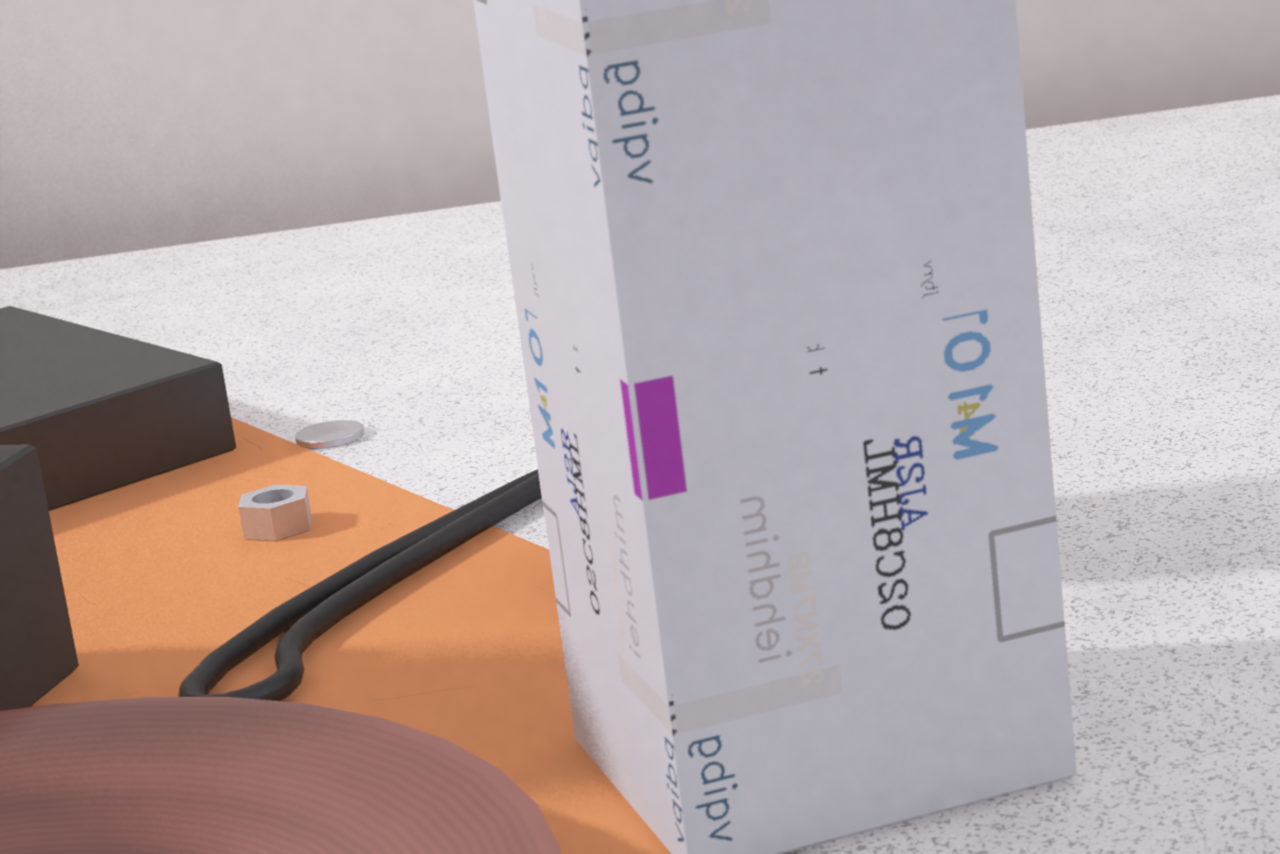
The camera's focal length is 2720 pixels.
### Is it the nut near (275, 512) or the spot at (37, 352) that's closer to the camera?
the nut near (275, 512)

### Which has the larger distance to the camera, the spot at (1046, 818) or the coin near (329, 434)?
the coin near (329, 434)

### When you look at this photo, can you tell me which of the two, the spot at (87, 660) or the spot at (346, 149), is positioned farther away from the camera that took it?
the spot at (346, 149)

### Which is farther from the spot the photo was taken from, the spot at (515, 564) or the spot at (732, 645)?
the spot at (515, 564)

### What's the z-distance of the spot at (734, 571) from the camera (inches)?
approx. 17.5 inches

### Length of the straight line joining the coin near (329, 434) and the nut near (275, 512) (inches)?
approx. 3.0 inches

